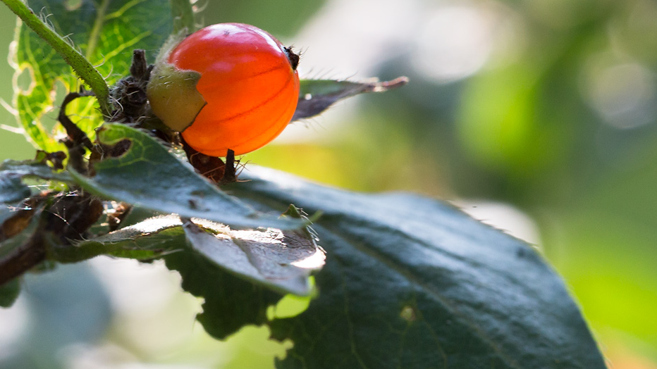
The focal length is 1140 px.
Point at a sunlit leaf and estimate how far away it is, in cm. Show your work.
Pixel: (170, 186)
Edges: (68, 170), (300, 227)
Apparent span = √((300 − 68)² + (227 − 170)²) = 239 px
Real span ≈ 1.6 cm
Distance from the camera = focal length × real span ÷ apparent span = 1140 × 1.6 ÷ 239 = 7.6 cm
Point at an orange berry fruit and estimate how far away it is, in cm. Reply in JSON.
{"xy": [237, 87], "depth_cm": 8.5}
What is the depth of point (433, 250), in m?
0.104
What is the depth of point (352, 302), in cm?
10.1
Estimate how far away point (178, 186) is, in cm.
7.6
